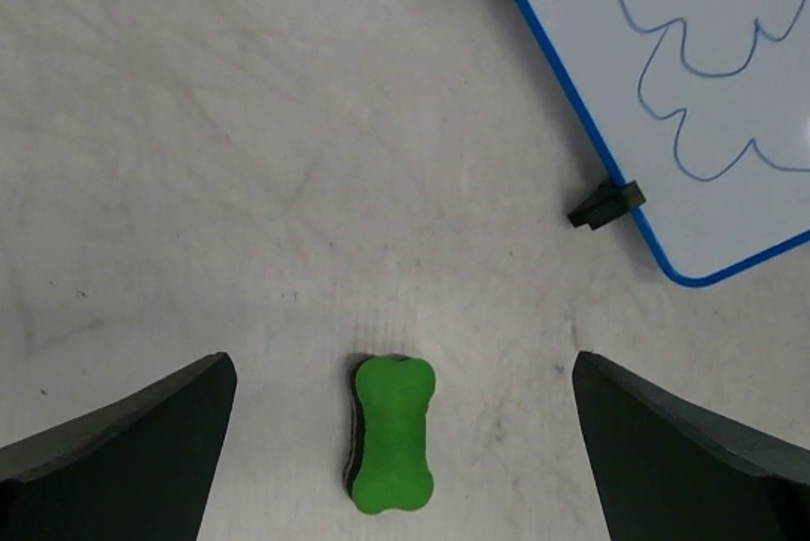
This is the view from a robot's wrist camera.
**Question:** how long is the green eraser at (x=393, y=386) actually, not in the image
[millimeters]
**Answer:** 70

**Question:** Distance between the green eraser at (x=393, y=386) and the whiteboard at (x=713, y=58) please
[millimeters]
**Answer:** 218

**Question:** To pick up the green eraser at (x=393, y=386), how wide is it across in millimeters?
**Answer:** 34

